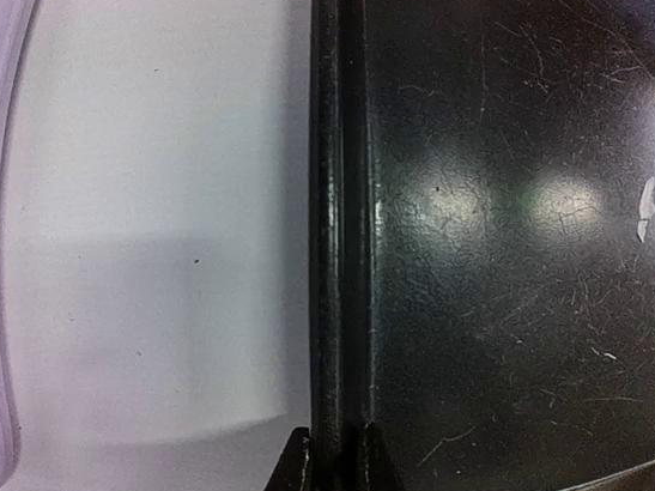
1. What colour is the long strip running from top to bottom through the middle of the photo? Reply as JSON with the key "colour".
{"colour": "black"}
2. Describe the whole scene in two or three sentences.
A pale, smooth surface with a few tiny dark specks fills the left side, and a dark, glossy surface fills the right. A dark ridged strip runs from top to bottom between them, with dark gripper tips at the bottom. Two blurry light reflections shine on the dark side.
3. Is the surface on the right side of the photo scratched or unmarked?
It is scratched.
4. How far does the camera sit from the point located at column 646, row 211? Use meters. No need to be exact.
Approximately 0.11m
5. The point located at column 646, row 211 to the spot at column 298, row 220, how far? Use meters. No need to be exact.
Approximately 0.12m
